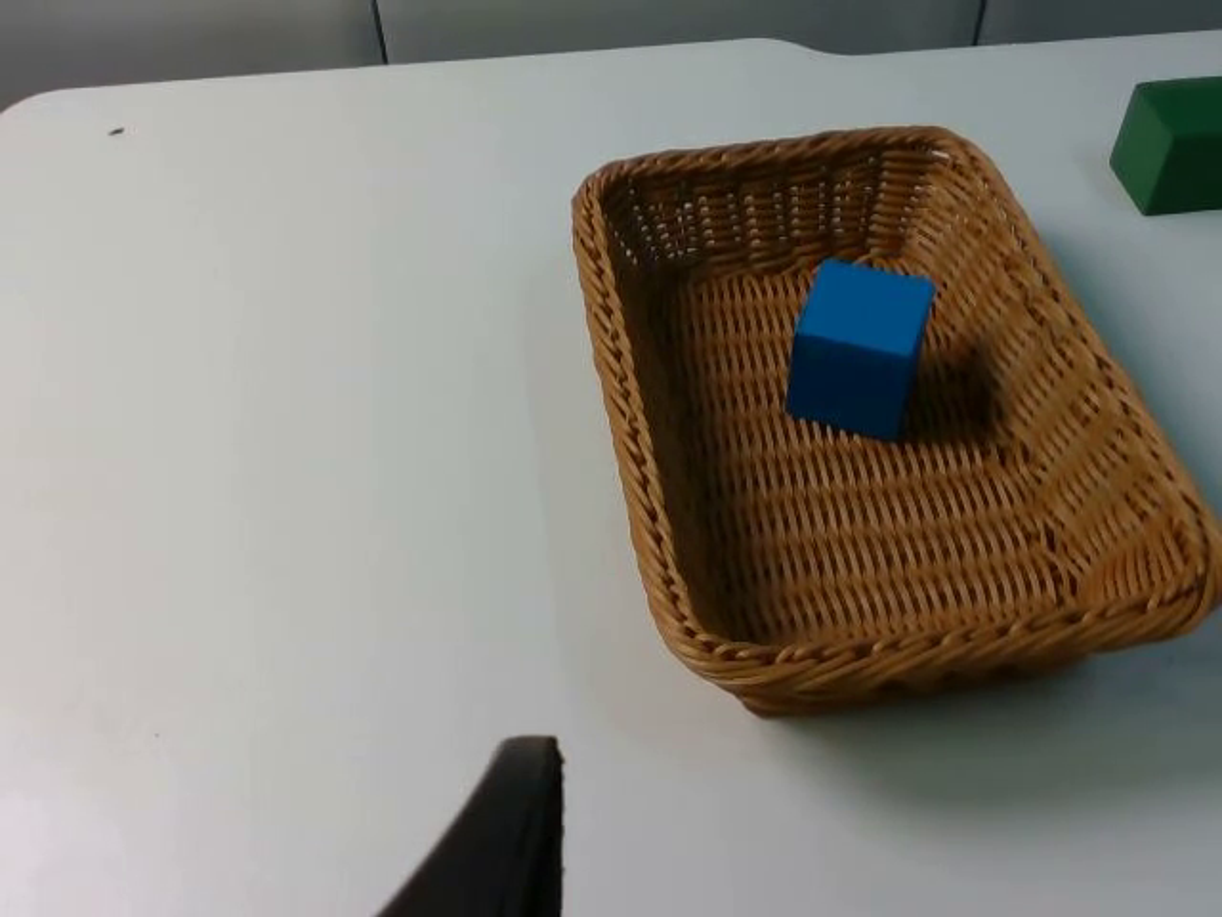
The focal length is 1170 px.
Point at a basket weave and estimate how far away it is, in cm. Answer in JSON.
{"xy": [825, 568], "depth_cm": 46.6}
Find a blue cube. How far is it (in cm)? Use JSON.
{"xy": [863, 316], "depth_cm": 48.4}
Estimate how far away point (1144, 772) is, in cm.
41.9
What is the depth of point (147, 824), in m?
0.42
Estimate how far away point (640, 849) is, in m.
0.41
